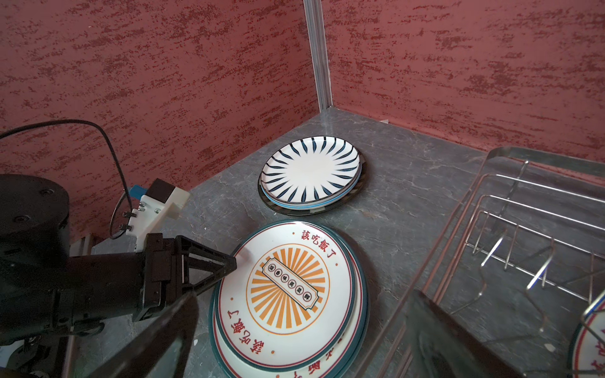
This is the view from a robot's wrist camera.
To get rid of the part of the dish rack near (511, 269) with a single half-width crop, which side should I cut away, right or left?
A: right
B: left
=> A
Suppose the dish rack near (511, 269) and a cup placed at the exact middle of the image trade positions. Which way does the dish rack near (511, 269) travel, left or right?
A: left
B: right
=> A
